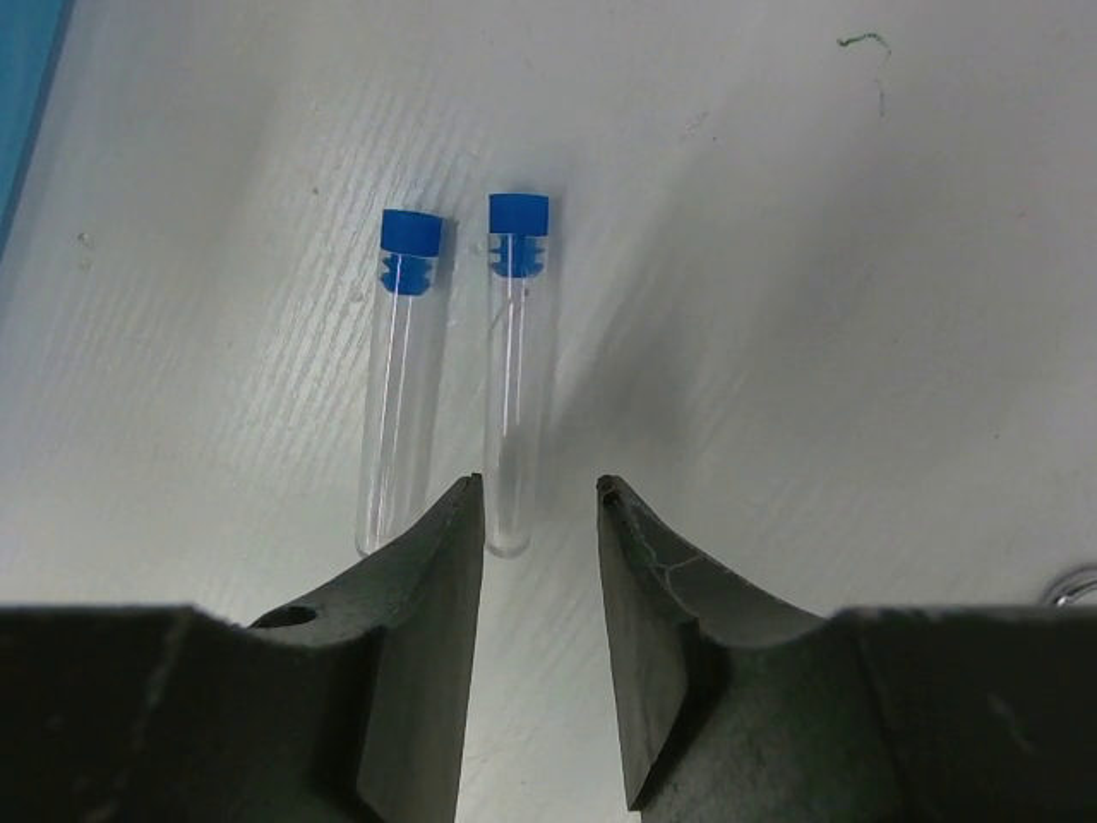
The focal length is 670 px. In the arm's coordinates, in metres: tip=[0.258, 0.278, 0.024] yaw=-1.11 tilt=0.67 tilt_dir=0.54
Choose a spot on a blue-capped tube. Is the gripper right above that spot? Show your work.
Blue-capped tube: at (405, 335)
Spot straight below the gripper: (544, 470)
Error right in the picture ≈ -0.032 m
Error up in the picture ≈ 0.033 m
Picture right, in the arm's axes = (cos(yaw), sin(yaw)) = (cos(-1.11), sin(-1.11)) = (0.445, -0.896)
Picture up, in the arm's axes = (-sin(yaw), cos(yaw)) = (0.896, 0.445)
Move = error right × picture right + error up × picture up = -0.032 × (0.445, -0.896) + 0.033 × (0.896, 0.445) = (0.015, 0.043) m
Goal = tip + move = (0.258, 0.278) + (0.015, 0.043) = (0.273, 0.321) m
Distance to move = √(0.015² + 0.043²) = 0.046 m
Lined up (within 0.02 m)? 0.046 ≥ 0.02, so no
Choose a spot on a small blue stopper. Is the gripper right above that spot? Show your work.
Small blue stopper: at (511, 213)
Spot straight below the gripper: (544, 470)
Error right in the picture ≈ -0.006 m
Error up in the picture ≈ 0.059 m
Picture right, in the arm's axes = (cos(yaw), sin(yaw)) = (cos(-1.11), sin(-1.11)) = (0.445, -0.896)
Picture up, in the arm's axes = (-sin(yaw), cos(yaw)) = (0.896, 0.445)
Move = error right × picture right + error up × picture up = -0.006 × (0.445, -0.896) + 0.059 × (0.896, 0.445) = (0.050, 0.032) m
Goal = tip + move = (0.258, 0.278) + (0.050, 0.032) = (0.308, 0.310) m
Distance to move = √(0.050² + 0.032²) = 0.059 m
Lined up (within 0.02 m)? 0.059 ≥ 0.02, so no
